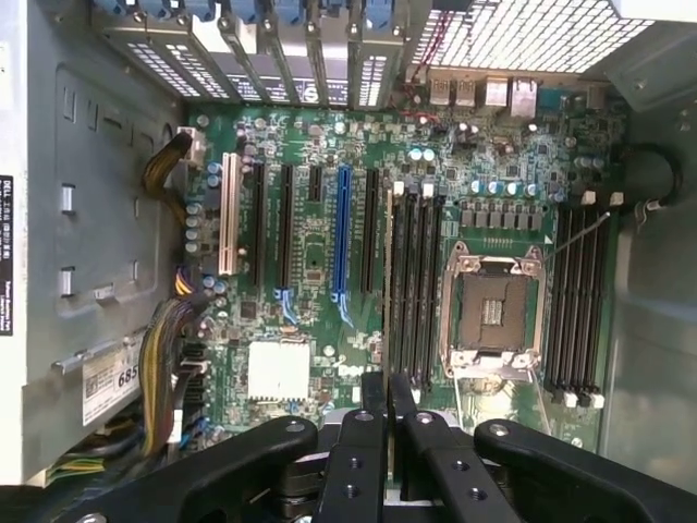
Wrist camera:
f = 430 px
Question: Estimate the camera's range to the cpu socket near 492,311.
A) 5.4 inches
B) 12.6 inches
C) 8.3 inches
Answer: B

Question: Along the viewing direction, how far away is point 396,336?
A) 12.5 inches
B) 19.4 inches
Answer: A

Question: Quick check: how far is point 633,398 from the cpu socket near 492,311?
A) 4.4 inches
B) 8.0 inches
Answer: A

